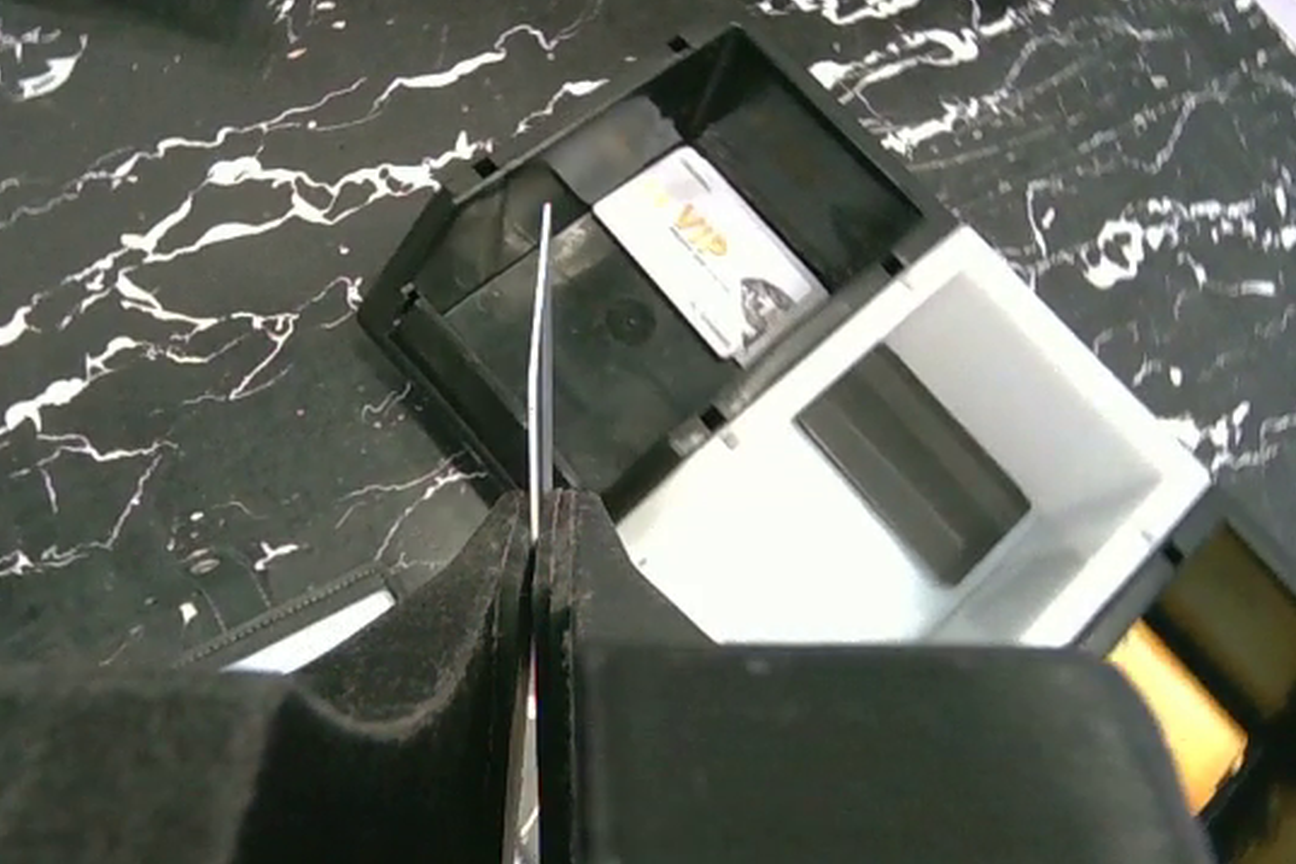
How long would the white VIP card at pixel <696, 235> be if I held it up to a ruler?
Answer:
around 87 millimeters
